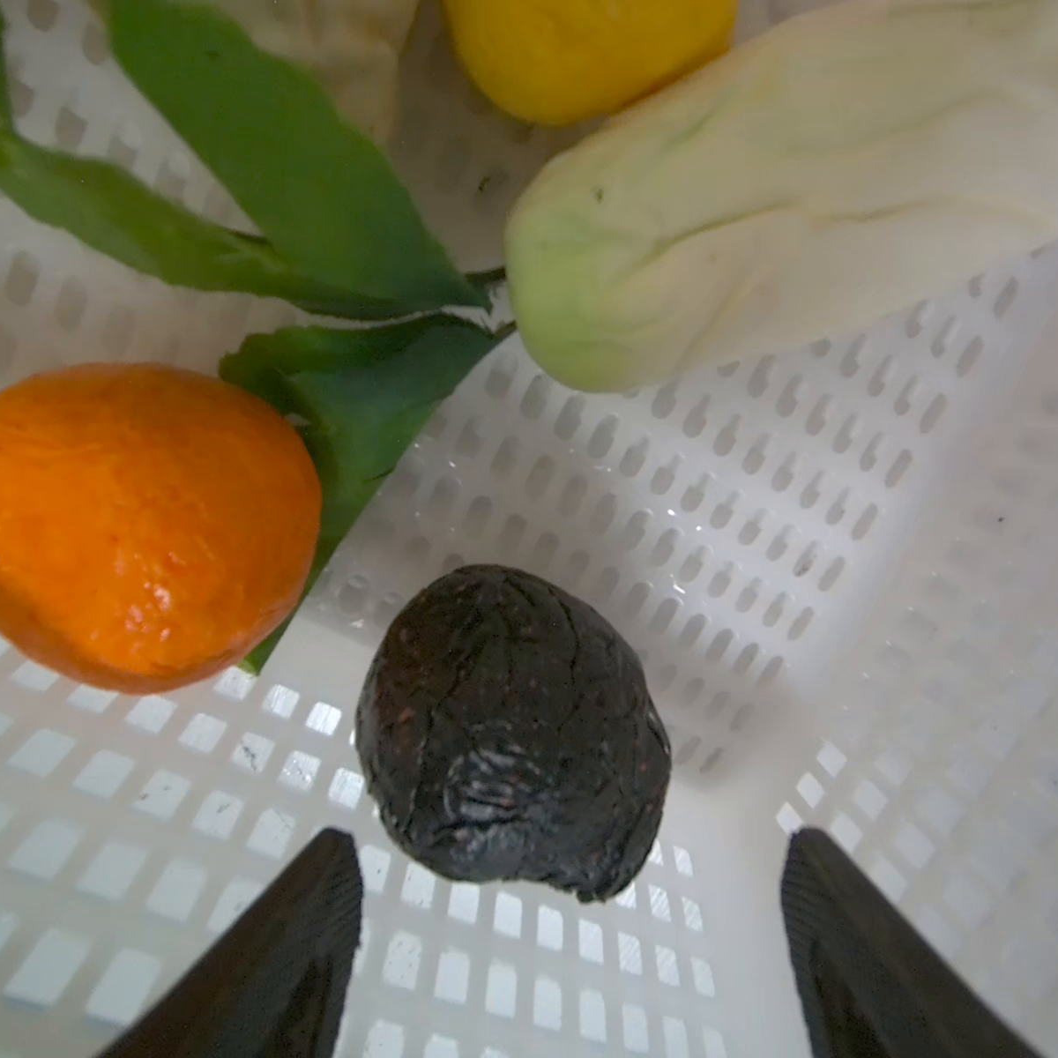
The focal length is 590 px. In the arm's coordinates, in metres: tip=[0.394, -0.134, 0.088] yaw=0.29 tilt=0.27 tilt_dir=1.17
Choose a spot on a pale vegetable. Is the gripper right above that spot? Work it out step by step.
Pale vegetable: pixel (878, 152)
Going straight down, the gripper lands at: (553, 803)
Offset right in the image ≈ 0.055 m
Offset up in the image ≈ 0.104 m
Image right, in the arm's axes = (cos(yaw), sin(yaw)) = (cos(0.29), sin(0.29)) = (0.958, 0.286)
Image up, in the arm's axes = (-sin(yaw), cos(yaw)) = (-0.286, 0.958)
Move = offset right × image right + offset up × image up = 0.055 × (0.958, 0.286) + 0.104 × (-0.286, 0.958) = (0.023, 0.115) m
New position = tip + move = (0.394, -0.134) + (0.023, 0.115) = (0.417, -0.019) m
Distance to move = √(0.023² + 0.115²) = 0.117 m
Lined up (within 0.02 m)? 0.117 ≥ 0.02, so no
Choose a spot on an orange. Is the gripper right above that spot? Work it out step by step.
Orange: pixel (131, 494)
Going straight down, the gripper lands at: (553, 803)
Offset right in the image ≈ -0.065 m
Offset up in the image ≈ 0.055 m
Image right, in the arm's axes = (cos(yaw), sin(yaw)) = (cos(0.29), sin(0.29)) = (0.958, 0.286)
Image up, in the arm's axes = (-sin(yaw), cos(yaw)) = (-0.286, 0.958)
Move = offset right × image right + offset up × image up = -0.065 × (0.958, 0.286) + 0.055 × (-0.286, 0.958) = (-0.078, 0.034) m
New position = tip + move = (0.394, -0.134) + (-0.078, 0.034) = (0.316, -0.100) m
Distance to move = √((-0.078)² + 0.034²) = 0.085 m
Lined up (within 0.02 m)? 0.085 ≥ 0.02, so no
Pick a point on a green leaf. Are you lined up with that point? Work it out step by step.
Green leaf: pixel (302, 170)
Going straight down, the gripper lands at: (553, 803)
Offset right in the image ≈ -0.033 m
Offset up in the image ≈ 0.096 m
Image right, in the arm's axes = (cos(yaw), sin(yaw)) = (cos(0.29), sin(0.29)) = (0.958, 0.286)
Image up, in the arm's axes = (-sin(yaw), cos(yaw)) = (-0.286, 0.958)
Move = offset right × image right + offset up × image up = -0.033 × (0.958, 0.286) + 0.096 × (-0.286, 0.958) = (-0.059, 0.083) m
New position = tip + move = (0.394, -0.134) + (-0.059, 0.083) = (0.335, -0.051) m
Distance to move = √((-0.059)² + 0.083²) = 0.102 m
Lined up (within 0.02 m)? 0.102 ≥ 0.02, so no
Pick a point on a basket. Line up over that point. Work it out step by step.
Basket: pixel (1002, 560)
Going straight down, the gripper lands at: (553, 803)
Offset right in the image ≈ 0.119 m
Offset up in the image ≈ 0.028 m
Image right, in the arm's axes = (cos(yaw), sin(yaw)) = (cos(0.29), sin(0.29)) = (0.958, 0.286)
Image up, in the arm's axes = (-sin(yaw), cos(yaw)) = (-0.286, 0.958)
Move = offset right × image right + offset up × image up = 0.119 × (0.958, 0.286) + 0.028 × (-0.286, 0.958) = (0.106, 0.061) m
New position = tip + move = (0.394, -0.134) + (0.106, 0.061) = (0.500, -0.073) m
Distance to move = √(0.106² + 0.061²) = 0.122 m
Lined up before moving (within 0.02 m)? 0.122 ≥ 0.02, so no
